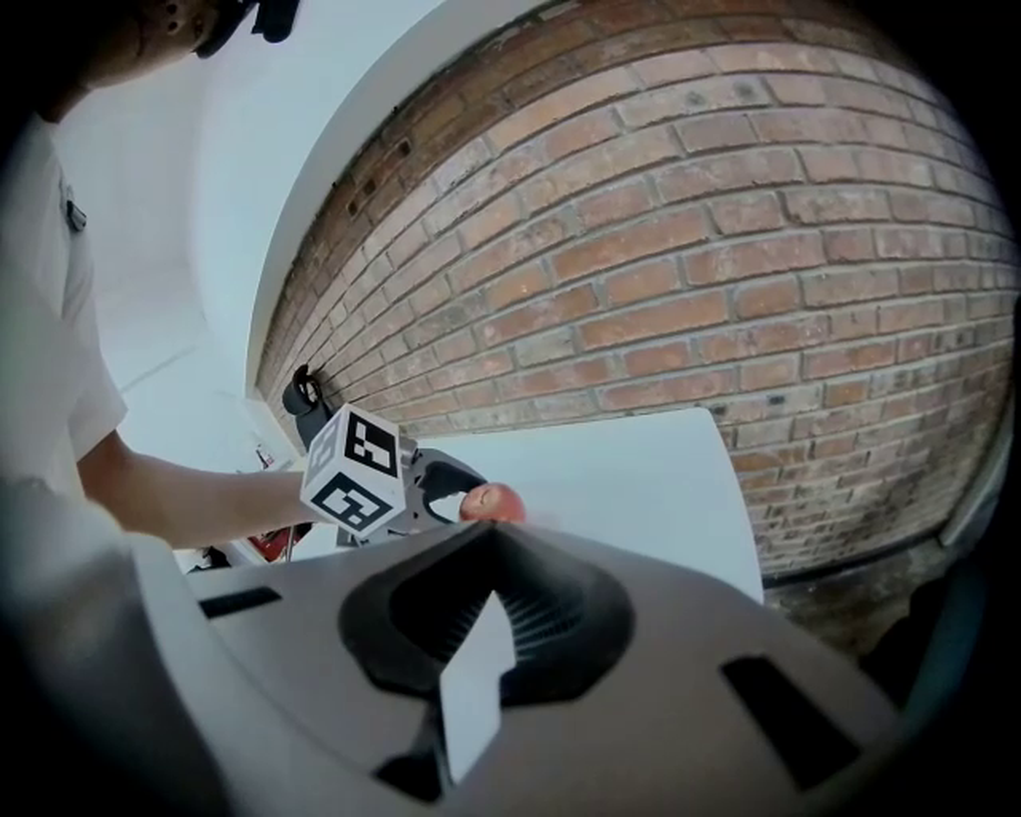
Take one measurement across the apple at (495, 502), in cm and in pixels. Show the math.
Real size ≈ 7.1 cm
Opposite edges: (461, 501), (522, 503)
Apparent size = √((522 − 461)² + (503 − 501)²) = 61 px
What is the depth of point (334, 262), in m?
0.497
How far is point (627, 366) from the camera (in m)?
0.363
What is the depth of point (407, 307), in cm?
48.2
